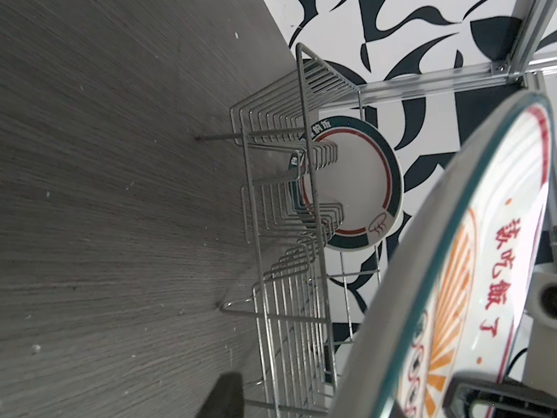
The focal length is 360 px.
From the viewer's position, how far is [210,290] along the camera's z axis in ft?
1.104

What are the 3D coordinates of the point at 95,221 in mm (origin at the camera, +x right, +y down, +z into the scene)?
(-108, 6, 222)

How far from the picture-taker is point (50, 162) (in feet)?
0.645

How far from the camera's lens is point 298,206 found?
56.7 cm

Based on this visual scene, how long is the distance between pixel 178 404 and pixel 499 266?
0.801 ft

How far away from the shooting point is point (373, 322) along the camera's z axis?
2.94 inches

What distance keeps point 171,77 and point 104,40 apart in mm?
69

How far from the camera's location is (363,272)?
2.514 feet

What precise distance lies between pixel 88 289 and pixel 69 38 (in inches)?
5.32

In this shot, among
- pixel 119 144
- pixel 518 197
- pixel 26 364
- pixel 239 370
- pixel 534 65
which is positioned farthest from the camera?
pixel 534 65

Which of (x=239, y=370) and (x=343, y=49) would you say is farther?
(x=343, y=49)

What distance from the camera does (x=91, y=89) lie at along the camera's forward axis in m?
0.223

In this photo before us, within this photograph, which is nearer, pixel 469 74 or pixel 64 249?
pixel 64 249

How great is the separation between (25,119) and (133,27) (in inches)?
4.38

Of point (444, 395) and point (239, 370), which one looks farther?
point (239, 370)

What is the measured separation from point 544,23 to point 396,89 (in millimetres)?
289

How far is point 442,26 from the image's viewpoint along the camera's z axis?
0.622 metres

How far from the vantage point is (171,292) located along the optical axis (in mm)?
286

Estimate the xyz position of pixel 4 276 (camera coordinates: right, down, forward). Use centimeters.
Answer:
(-12.5, 2.8, 17.4)

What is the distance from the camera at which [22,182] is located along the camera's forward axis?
0.183 meters

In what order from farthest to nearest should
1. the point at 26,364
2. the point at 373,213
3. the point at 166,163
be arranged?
the point at 373,213 → the point at 166,163 → the point at 26,364

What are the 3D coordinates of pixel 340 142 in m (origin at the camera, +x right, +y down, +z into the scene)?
(0.090, -0.089, 0.504)

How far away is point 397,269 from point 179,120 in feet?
0.870
